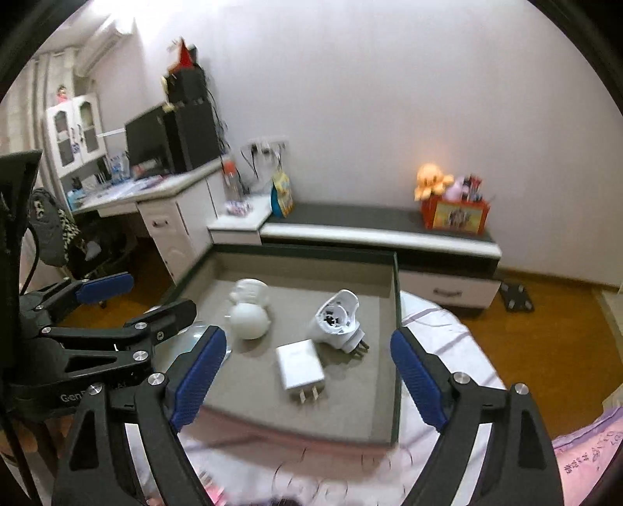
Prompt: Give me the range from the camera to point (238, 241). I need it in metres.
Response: 1.143 m

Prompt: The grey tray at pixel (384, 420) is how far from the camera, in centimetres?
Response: 17.8 cm

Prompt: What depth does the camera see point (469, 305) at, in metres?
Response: 1.003 m

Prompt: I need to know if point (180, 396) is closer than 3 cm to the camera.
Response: no

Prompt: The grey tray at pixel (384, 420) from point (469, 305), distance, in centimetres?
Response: 112.0 cm

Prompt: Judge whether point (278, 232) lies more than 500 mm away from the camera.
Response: yes

